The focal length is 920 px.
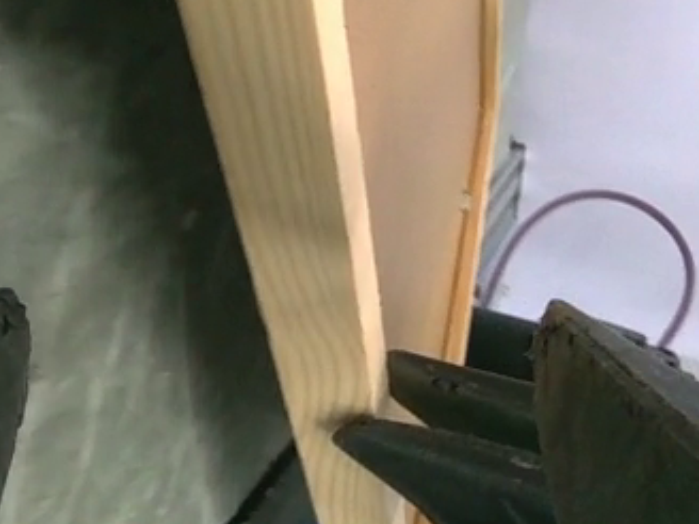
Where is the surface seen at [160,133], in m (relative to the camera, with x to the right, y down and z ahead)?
(-0.050, -0.034, 0.238)

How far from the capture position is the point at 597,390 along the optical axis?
4.62 inches

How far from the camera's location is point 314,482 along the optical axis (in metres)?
0.23

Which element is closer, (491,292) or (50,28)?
(50,28)

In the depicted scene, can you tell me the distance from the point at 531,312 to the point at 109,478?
25.70 inches

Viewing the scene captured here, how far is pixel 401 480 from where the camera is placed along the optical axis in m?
0.21

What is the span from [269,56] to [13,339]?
0.06 meters

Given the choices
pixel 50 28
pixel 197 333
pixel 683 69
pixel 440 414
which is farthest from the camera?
pixel 683 69

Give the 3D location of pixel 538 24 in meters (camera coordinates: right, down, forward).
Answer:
(0.157, -0.199, 0.763)

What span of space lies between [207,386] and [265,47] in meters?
0.18

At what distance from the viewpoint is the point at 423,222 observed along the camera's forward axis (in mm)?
369

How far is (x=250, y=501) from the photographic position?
1.213 ft

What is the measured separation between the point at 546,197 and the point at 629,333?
0.14 meters

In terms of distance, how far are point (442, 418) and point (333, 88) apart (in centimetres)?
8.9

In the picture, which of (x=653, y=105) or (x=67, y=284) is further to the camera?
(x=653, y=105)

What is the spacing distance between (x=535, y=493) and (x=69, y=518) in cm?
12.1

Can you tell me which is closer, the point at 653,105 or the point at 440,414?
the point at 440,414

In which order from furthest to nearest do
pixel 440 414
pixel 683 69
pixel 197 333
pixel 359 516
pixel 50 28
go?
pixel 683 69 → pixel 197 333 → pixel 359 516 → pixel 440 414 → pixel 50 28

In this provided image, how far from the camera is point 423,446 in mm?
201

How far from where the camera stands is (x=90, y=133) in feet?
0.69

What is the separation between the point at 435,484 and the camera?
20.6cm

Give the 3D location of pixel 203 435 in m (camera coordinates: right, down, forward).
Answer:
(-0.049, 0.057, 0.309)

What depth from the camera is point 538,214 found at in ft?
2.72
